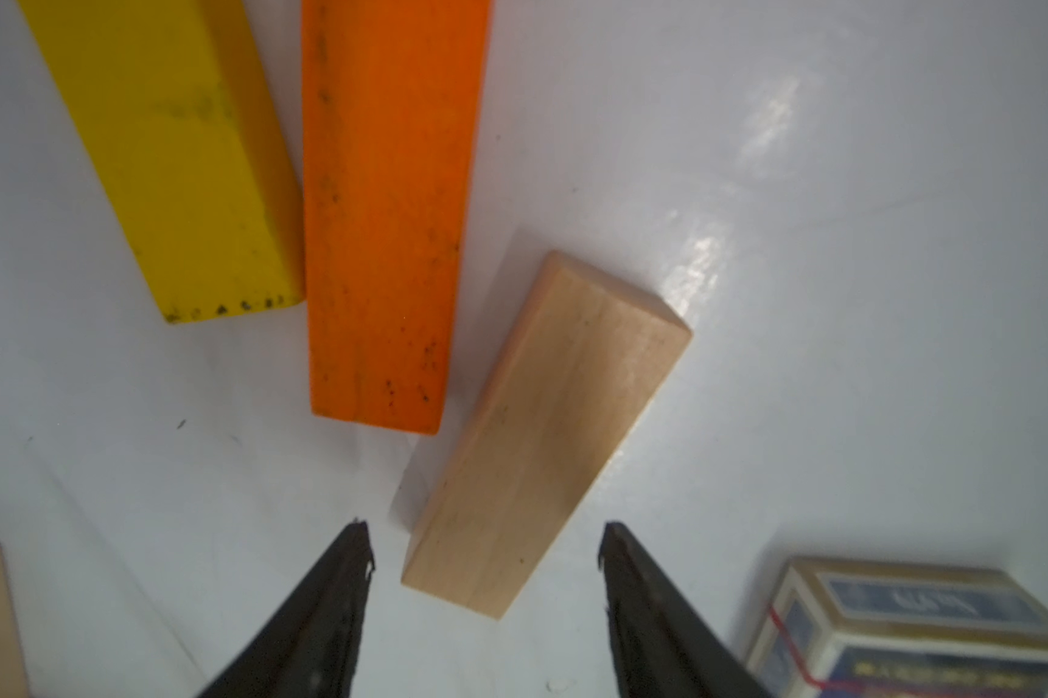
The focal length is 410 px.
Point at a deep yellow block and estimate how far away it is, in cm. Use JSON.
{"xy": [144, 35], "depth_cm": 6.4}
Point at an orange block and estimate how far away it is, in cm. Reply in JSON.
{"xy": [392, 25], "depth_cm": 6.2}
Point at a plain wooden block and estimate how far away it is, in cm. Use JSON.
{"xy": [594, 346], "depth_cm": 7.9}
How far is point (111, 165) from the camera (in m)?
0.07
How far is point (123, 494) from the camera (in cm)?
12.1
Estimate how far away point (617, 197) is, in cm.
8.2
